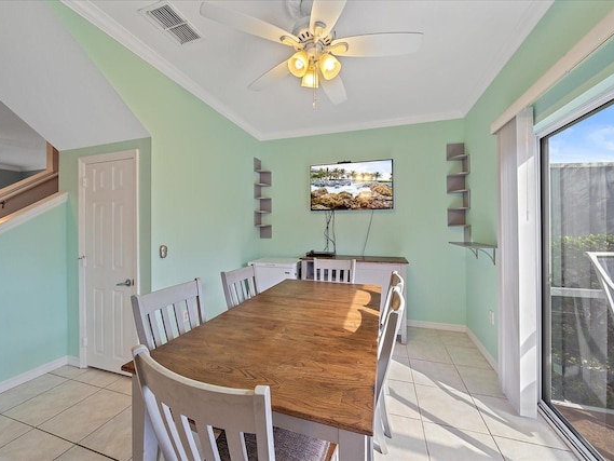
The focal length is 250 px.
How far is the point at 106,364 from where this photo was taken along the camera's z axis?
234 cm

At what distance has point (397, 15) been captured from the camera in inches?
65.9

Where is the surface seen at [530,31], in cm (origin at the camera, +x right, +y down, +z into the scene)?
(153, -136, 168)

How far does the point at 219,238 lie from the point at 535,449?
3109mm

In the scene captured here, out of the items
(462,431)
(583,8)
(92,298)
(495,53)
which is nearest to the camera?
(583,8)

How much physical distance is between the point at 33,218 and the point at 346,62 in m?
3.10

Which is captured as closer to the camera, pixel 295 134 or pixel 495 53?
pixel 495 53

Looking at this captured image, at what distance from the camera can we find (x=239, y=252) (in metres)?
3.40

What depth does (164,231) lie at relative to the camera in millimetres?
2283

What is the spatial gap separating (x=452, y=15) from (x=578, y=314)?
209 cm

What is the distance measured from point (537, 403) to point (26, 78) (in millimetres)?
4471

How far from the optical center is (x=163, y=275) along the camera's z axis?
7.41ft

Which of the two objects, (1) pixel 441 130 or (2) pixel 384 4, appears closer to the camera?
(2) pixel 384 4

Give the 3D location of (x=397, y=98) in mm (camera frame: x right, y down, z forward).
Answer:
(1019, -1473, 2788)

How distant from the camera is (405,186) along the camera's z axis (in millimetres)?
3295

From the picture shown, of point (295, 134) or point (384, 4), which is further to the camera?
point (295, 134)

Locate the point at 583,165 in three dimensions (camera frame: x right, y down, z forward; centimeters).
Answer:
(163, -38, 144)

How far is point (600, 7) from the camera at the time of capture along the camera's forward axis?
1131mm

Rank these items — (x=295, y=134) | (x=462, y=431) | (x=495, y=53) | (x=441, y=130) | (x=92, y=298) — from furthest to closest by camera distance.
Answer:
1. (x=295, y=134)
2. (x=441, y=130)
3. (x=92, y=298)
4. (x=495, y=53)
5. (x=462, y=431)

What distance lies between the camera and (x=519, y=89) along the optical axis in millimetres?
1816

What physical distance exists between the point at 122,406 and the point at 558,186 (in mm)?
3438

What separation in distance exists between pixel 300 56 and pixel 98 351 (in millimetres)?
3009

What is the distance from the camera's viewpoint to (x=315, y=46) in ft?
5.15
